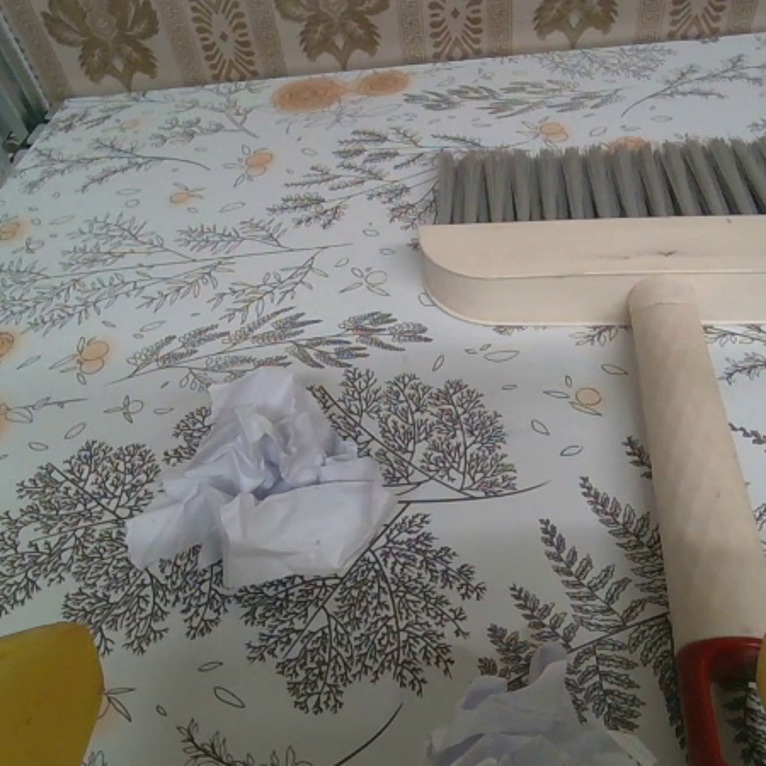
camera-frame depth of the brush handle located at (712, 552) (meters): 0.153
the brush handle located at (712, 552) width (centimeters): 2.1
